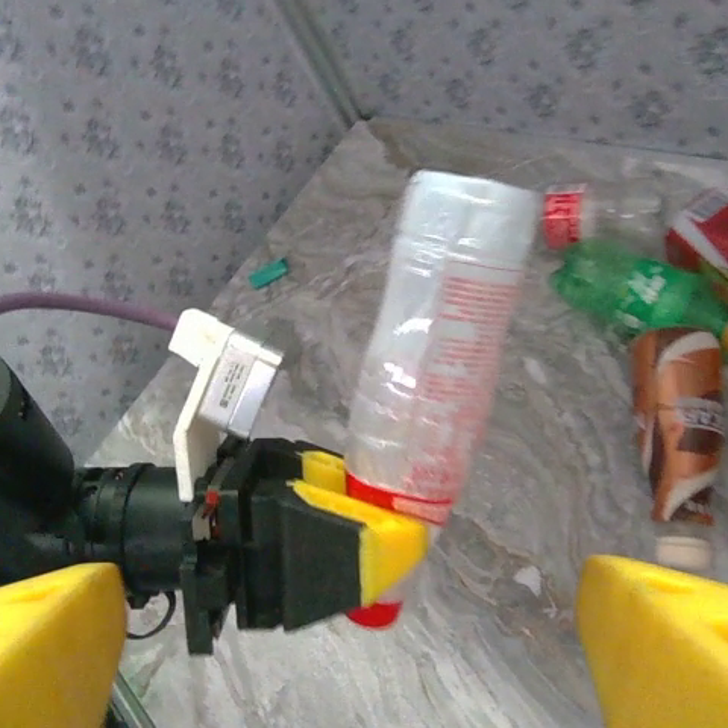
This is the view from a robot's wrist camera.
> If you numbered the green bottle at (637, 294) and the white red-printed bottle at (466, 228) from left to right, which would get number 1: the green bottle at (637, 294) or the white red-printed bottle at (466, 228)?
The white red-printed bottle
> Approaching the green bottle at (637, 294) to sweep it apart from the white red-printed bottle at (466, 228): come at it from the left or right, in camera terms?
Left
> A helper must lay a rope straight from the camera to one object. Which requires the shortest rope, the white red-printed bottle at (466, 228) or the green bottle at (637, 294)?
The white red-printed bottle
